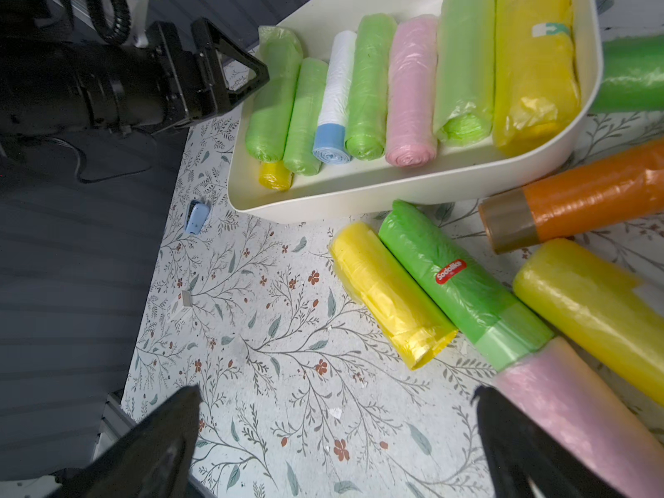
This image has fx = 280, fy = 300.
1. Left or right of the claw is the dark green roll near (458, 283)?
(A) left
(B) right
(B)
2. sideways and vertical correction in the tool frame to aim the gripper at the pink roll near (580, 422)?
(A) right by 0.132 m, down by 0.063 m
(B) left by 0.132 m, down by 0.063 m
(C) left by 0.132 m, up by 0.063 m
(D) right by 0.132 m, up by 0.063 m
(A)
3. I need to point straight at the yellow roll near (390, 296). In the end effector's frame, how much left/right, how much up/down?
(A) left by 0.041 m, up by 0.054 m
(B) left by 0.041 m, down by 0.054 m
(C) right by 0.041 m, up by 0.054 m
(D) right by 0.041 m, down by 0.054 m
(D)
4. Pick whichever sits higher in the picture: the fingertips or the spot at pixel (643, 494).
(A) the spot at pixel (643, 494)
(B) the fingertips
(B)
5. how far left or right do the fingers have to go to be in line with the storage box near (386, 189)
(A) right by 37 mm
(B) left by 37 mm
(A)
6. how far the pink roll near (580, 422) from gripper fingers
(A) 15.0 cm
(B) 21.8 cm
(A)
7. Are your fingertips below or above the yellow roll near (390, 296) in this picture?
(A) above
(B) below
(B)
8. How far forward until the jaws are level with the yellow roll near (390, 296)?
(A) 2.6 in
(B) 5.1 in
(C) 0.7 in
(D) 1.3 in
(B)
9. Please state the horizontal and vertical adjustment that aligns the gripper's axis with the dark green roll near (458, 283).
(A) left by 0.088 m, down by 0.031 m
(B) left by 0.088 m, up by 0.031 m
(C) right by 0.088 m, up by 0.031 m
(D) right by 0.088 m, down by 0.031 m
(D)
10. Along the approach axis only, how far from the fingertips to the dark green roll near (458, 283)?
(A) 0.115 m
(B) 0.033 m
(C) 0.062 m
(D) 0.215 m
(A)
